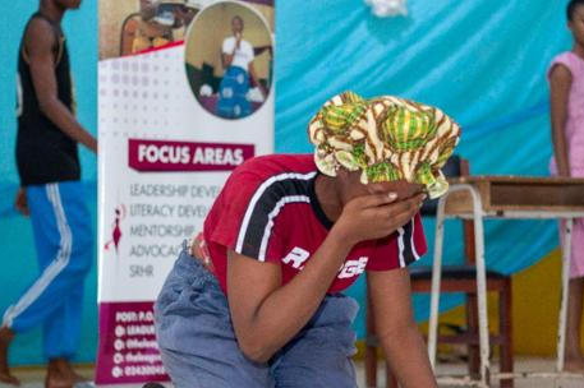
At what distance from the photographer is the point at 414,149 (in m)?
2.21

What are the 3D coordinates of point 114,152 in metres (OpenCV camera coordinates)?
(-0.57, -0.13, 4.50)

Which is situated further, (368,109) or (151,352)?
(151,352)

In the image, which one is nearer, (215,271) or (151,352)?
(215,271)

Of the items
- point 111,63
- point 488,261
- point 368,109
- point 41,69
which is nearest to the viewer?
point 368,109

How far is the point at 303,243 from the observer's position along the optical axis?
248cm

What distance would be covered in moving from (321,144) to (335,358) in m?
0.64

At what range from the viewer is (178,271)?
2841mm

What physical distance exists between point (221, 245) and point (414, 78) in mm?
3640

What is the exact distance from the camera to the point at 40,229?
539 cm

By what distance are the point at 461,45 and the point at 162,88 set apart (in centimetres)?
205

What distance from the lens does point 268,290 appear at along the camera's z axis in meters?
2.45

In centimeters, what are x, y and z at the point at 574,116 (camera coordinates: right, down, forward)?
(115, -32, 567)

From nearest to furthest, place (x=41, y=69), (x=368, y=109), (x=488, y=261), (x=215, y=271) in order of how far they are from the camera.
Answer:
(x=368, y=109)
(x=215, y=271)
(x=41, y=69)
(x=488, y=261)

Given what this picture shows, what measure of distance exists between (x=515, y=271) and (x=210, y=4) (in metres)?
2.32

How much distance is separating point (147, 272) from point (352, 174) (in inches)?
93.5

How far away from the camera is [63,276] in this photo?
5329mm

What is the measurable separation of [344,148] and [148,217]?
7.74 ft

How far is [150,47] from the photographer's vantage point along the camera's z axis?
4590 mm

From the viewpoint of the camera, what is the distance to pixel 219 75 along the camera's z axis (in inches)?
185

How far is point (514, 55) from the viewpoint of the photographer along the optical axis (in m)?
6.31

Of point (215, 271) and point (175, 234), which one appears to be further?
point (175, 234)

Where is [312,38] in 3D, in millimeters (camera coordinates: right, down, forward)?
(91, -683, 6141)
